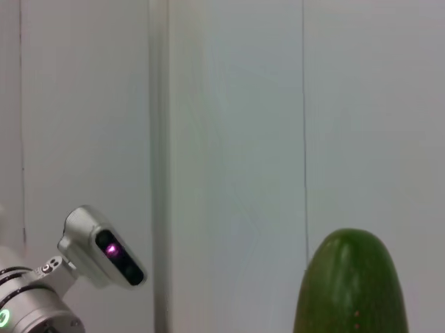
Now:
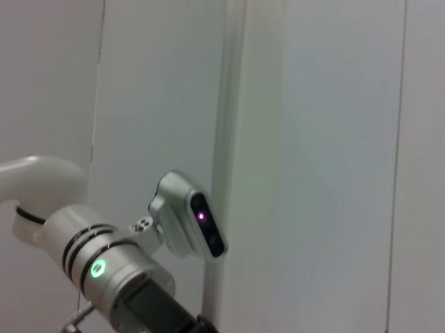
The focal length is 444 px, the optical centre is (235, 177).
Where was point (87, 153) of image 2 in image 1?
[19, 164]
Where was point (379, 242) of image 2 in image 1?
[294, 252]
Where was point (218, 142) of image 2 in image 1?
[154, 143]
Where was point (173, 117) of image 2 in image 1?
[106, 121]
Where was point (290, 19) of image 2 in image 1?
[209, 27]
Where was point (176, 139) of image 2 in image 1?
[110, 143]
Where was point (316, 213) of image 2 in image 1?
[243, 221]
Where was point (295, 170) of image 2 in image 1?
[223, 178]
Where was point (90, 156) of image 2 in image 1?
[22, 168]
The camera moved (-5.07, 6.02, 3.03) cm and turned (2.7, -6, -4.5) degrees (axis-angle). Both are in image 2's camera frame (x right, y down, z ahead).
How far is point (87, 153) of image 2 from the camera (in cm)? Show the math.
Same point in image 1: (19, 164)
Lens distortion: small
Corrected for the turn = (19, 164) rotated by (-2.7, 6, 4.5) degrees = (75, 171)
Disparity in y = 171 - 153 = 18 px
Pixels from centre = 171 - 177 = -6 px
Depth = (focal length * move down - pixels from centre * move ahead) / disparity = (444 * 6.02 - (-6) * 3.03) / 18 = (2672.88 - (-18.18)) / 18 = 2691.06 / 18 = 149.5 cm
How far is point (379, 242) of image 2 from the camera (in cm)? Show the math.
Same point in image 1: (294, 252)
Lens distortion: small
Corrected for the turn = (294, 252) rotated by (-2.7, 6, 4.5) degrees = (336, 282)
Disparity in x = 336 - 379 = -43 px
Pixels from centre = 336 - 235 = 101 px
Depth = (focal length * move right - pixels from centre * move ahead) / disparity = (444 * (-5.07) - 101 * 3.03) / (-43) = (-2251.08 - 306.03) / (-43) = -2557.11 / (-43) = 59.5 cm
